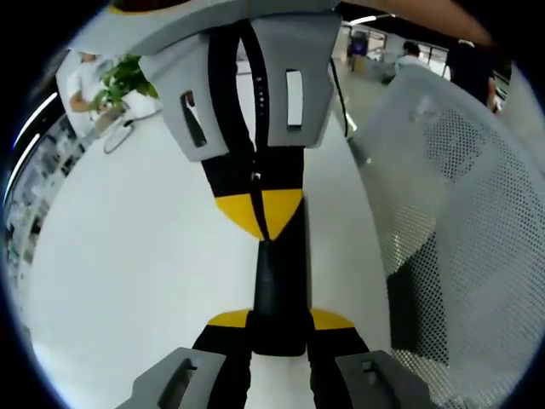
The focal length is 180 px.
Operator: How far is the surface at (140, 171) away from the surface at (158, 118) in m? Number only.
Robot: 0.289
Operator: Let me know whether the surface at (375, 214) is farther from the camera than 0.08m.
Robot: Yes.
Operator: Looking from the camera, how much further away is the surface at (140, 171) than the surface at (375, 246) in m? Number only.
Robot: 0.085
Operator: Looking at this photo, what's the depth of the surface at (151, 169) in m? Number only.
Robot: 0.232
